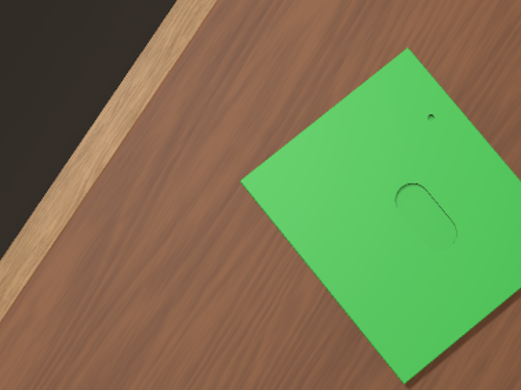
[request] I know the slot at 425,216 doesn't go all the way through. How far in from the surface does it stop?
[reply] 0.3 centimetres
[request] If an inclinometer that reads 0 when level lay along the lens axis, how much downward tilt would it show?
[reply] 80°
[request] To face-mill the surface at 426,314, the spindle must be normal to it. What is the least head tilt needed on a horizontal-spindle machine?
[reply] 90°
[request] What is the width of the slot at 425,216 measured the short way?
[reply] 2.1 centimetres
